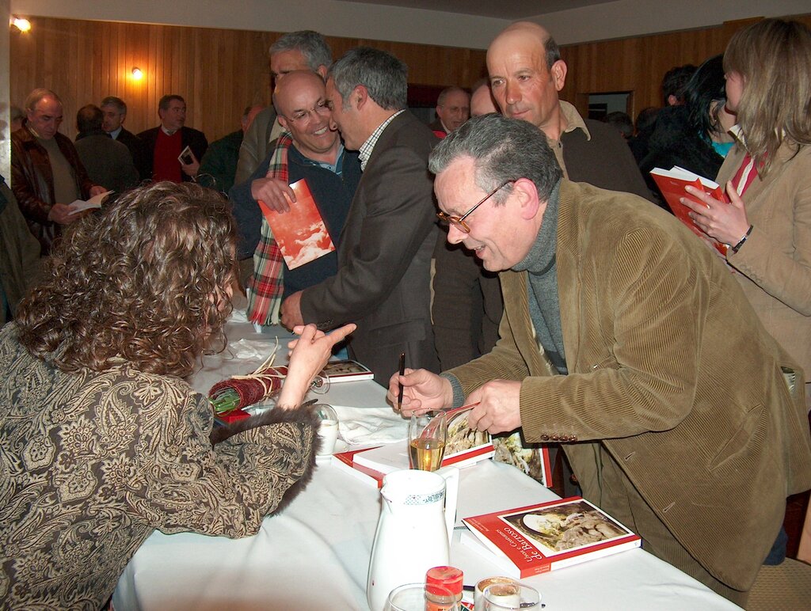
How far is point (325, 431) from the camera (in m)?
1.816
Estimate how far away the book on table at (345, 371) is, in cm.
250.2
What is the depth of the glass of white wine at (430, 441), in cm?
152.1
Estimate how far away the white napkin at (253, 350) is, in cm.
276.2
